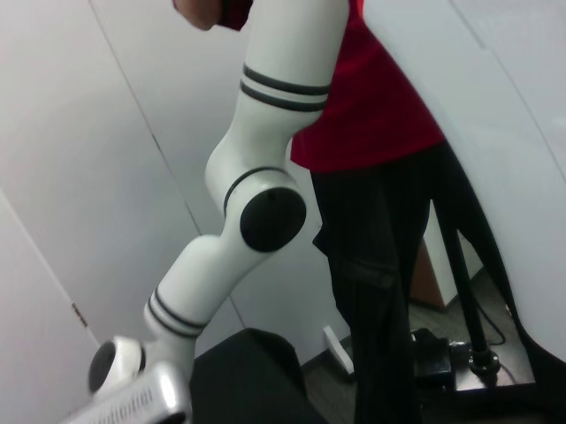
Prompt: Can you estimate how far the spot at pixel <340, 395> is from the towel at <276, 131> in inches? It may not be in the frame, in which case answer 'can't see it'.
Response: can't see it

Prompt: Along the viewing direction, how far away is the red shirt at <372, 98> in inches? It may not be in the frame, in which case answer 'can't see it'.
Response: ~33.4 inches.

